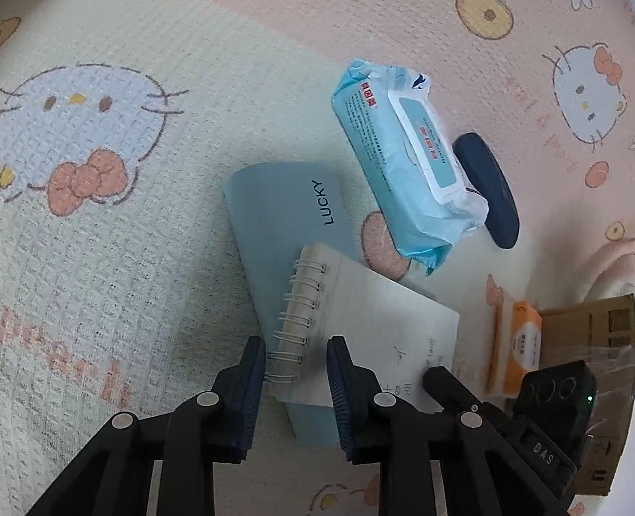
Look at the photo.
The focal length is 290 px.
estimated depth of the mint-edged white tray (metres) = no mint-edged white tray in view
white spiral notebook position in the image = [366, 325]
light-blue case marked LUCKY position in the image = [286, 212]
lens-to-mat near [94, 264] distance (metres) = 0.11
